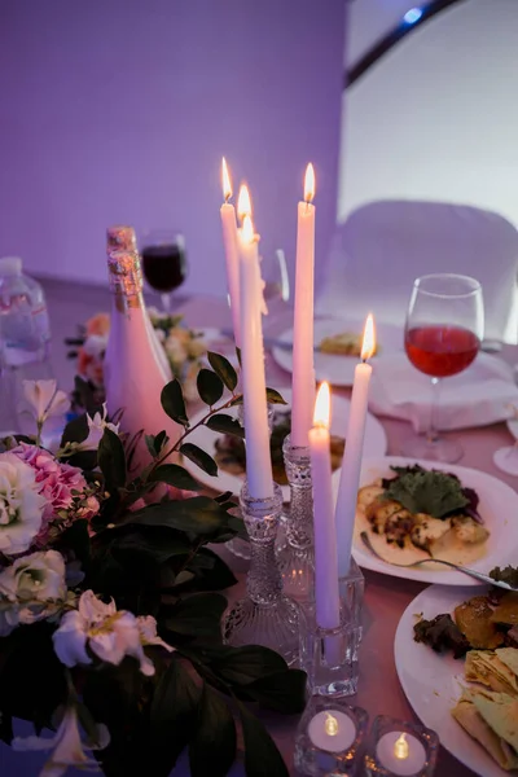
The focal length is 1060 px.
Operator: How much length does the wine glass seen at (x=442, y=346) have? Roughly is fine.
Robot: 0.22 m
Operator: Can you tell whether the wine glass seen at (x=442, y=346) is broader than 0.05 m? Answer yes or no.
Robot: yes
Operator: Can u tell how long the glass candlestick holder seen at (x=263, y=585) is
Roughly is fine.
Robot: 0.15 m
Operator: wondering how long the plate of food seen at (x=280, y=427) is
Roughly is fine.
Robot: 0.24 m
